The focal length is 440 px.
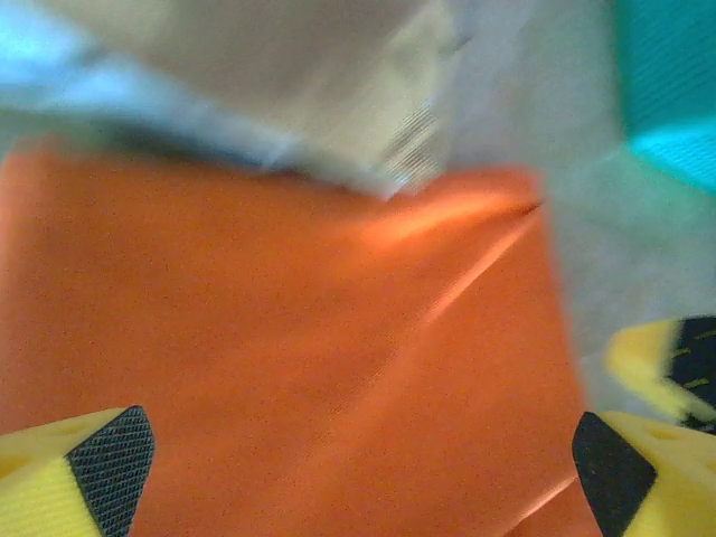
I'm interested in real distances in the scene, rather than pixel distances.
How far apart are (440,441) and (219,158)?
197 mm

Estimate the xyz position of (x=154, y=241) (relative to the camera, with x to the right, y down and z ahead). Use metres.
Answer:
(-0.087, -0.012, 0.187)

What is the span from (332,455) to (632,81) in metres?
0.472

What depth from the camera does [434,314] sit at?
26.6 centimetres

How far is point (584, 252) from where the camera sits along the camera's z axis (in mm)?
399

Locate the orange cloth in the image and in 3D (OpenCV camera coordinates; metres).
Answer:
[292, 336], at (-0.032, 0.034, 0.218)

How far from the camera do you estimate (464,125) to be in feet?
1.137

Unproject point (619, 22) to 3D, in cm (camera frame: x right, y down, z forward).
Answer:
(29.2, -27.4, 48.6)

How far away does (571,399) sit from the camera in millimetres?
313

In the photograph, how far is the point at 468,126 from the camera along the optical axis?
348 mm

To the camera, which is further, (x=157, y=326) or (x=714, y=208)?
(x=714, y=208)

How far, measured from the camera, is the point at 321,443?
216 millimetres

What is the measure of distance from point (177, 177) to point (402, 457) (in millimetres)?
184

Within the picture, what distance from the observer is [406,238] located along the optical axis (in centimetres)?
26.0

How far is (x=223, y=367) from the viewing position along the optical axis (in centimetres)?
19.9

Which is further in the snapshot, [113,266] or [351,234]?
[351,234]

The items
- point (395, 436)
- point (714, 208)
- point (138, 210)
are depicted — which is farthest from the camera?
point (714, 208)
